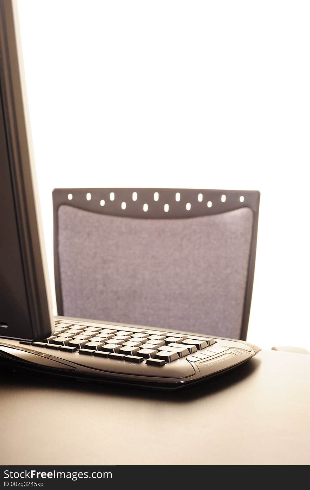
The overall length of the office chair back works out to 0.38 m.
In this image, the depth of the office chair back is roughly 1.30 m.
